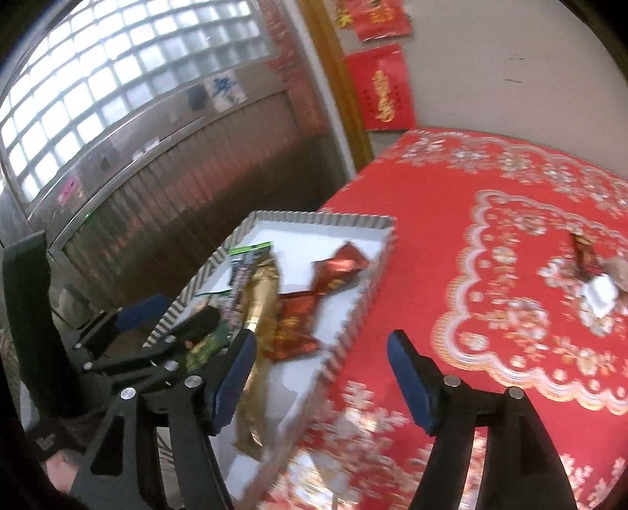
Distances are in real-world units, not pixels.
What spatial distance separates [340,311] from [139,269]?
0.388 meters

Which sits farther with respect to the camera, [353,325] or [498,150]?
[498,150]

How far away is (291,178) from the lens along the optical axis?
1.934 feet

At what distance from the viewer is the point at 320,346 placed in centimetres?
19.8

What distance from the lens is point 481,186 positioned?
30.2 cm

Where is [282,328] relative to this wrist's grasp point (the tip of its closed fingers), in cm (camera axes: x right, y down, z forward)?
(-3.4, 1.5, 7.6)

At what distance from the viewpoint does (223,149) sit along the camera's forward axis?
1.405 ft

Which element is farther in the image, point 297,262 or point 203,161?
point 203,161

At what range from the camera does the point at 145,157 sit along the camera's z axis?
308mm

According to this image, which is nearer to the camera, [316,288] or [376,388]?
[376,388]

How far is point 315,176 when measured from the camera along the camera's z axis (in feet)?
2.143

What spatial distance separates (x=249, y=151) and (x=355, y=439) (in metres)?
0.543

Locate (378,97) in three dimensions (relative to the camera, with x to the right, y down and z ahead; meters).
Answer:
(0.169, -0.500, 0.554)

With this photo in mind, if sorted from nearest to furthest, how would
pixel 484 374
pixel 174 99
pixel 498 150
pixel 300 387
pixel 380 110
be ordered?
pixel 484 374, pixel 300 387, pixel 174 99, pixel 498 150, pixel 380 110

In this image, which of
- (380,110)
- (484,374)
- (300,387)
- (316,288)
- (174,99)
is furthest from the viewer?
(380,110)

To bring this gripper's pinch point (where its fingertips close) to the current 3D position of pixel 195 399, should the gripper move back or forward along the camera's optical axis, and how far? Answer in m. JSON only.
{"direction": "back", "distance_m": 0.065}

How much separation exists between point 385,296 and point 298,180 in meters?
0.473

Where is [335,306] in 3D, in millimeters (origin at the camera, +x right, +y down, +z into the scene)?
(16, 37, 241)

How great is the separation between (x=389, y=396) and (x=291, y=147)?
583 millimetres

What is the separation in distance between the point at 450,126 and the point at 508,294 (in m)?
0.547

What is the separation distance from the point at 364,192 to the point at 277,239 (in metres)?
0.162

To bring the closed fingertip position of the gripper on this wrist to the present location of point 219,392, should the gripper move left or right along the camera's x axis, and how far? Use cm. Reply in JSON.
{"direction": "left", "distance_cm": 3.5}

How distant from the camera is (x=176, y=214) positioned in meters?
0.399

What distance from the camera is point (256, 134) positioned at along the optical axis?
0.472 m

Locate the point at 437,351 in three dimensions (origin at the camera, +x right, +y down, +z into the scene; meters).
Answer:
(0.100, 0.069, 0.179)

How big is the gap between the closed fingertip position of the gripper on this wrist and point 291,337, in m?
0.078

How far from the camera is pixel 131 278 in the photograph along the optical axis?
357mm
